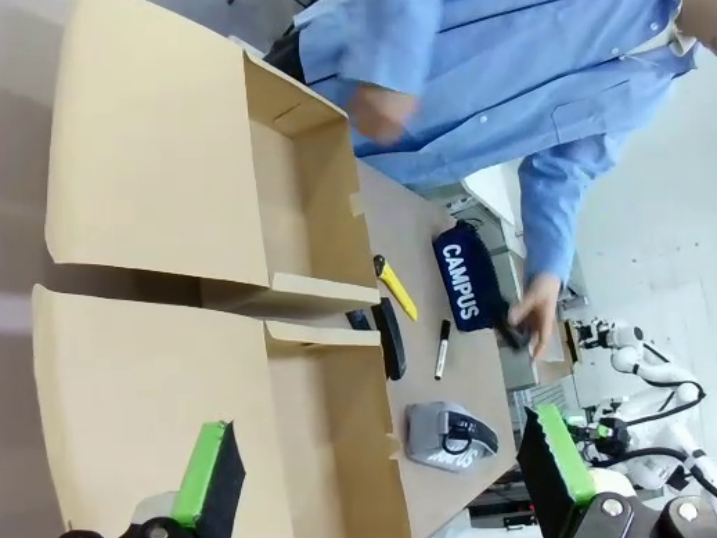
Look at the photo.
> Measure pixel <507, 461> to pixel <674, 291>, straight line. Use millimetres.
roughly 2495 mm
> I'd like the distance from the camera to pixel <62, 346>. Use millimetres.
roughly 219 mm
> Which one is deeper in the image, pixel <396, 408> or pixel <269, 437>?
pixel <396, 408>
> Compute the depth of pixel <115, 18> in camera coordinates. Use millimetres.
roughly 312 mm
